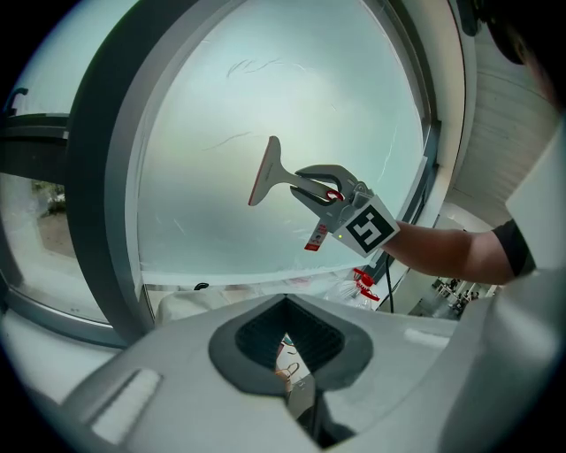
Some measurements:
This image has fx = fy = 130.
**Question:** Tell me which of the surface at (260, 217) and the squeegee sits nearer to the lens. Reply in plain English.
**Answer:** Should be the squeegee.

